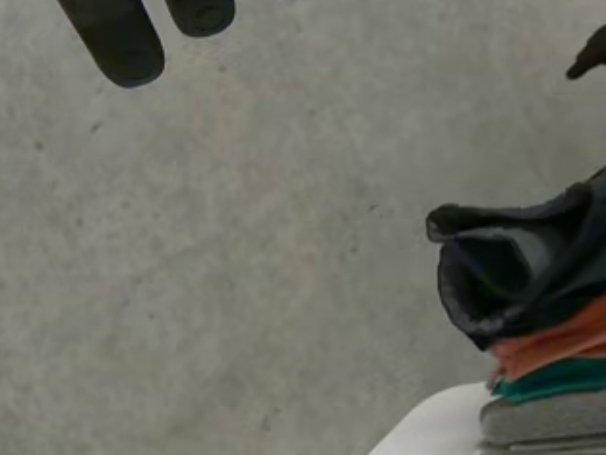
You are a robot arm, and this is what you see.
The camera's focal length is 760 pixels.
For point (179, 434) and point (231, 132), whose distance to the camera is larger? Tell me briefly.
Point (231, 132) is the more distant one.

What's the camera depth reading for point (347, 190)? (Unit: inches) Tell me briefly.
About 38.3 in from the camera.

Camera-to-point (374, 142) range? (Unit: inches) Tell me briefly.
40.6 in from the camera.

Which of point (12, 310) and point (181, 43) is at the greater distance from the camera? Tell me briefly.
Point (181, 43) lies farther out.

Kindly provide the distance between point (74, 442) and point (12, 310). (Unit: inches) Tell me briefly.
It comes to 4.8 in.

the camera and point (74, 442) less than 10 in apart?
No.

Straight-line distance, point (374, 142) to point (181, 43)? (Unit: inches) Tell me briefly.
~11.6 in

